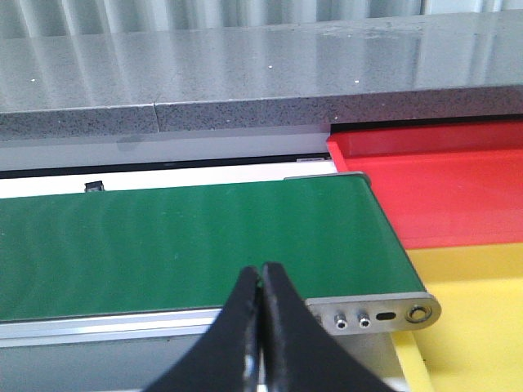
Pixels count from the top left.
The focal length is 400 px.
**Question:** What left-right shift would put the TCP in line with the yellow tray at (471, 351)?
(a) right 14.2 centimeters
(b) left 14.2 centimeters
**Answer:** a

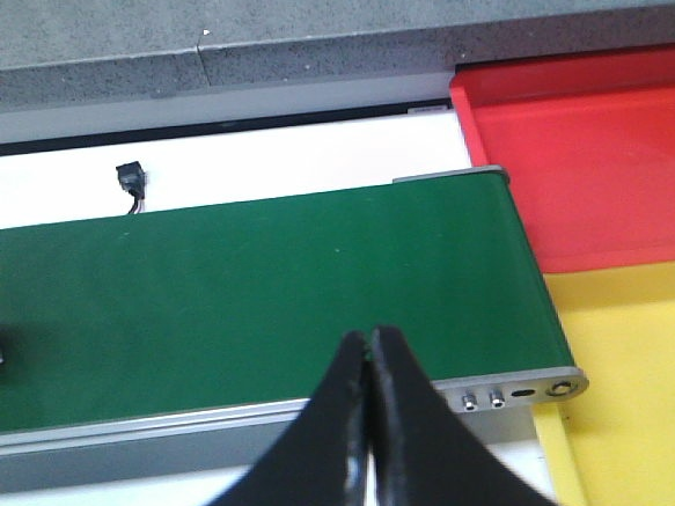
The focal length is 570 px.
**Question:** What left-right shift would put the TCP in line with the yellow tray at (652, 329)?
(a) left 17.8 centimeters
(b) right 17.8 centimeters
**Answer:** b

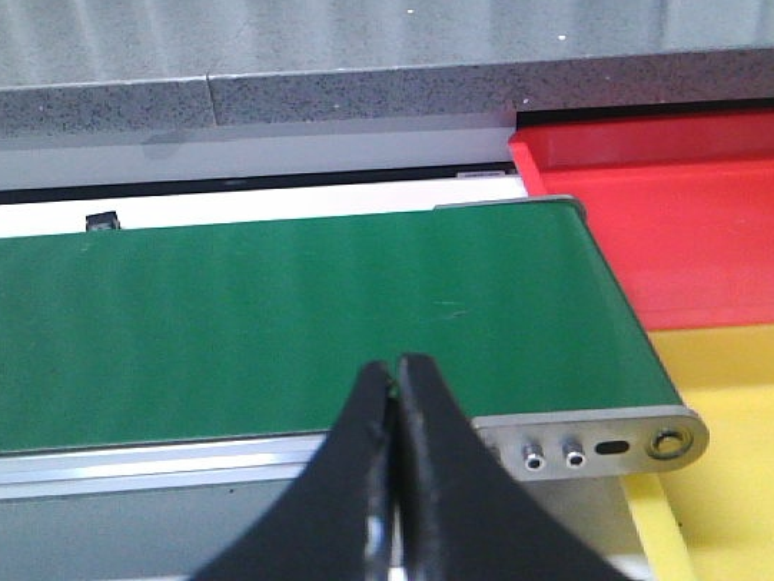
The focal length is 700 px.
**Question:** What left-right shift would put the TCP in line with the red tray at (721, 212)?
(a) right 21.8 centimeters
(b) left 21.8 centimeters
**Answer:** a

